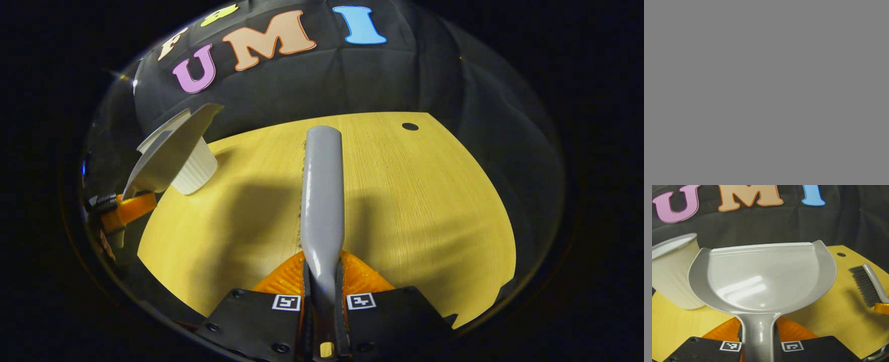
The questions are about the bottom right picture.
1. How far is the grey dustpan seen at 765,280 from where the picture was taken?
about 159mm
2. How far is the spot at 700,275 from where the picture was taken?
about 150mm
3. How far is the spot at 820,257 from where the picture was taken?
about 166mm
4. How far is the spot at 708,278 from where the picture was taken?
about 160mm
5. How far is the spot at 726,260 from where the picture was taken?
about 174mm
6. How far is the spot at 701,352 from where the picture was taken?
about 53mm
